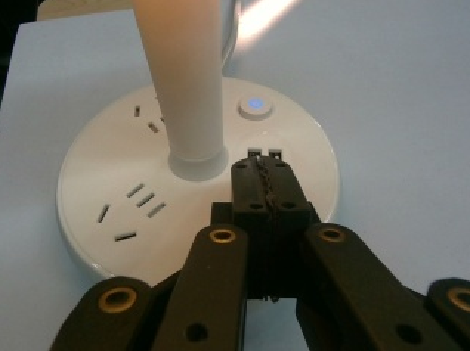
If the gripper were lined up over the glowing power button @ x=254, y=105 but meant to reach the desk lamp, which way should it shift in the image, left or right?
a: left
b: right
Answer: a: left
From the camera's view, which side of the desk lamp faces away from the glowing power button @ x=254, y=105, left or right, so a sideways reach there won't hit the glowing power button @ x=254, y=105?
a: left
b: right
Answer: a: left
Suppose the gripper picks items starting from the bottom of the frame and working up. Which of the desk lamp or the glowing power button @ x=254, y=105 does it pick second?
a: the glowing power button
b: the desk lamp
Answer: a: the glowing power button
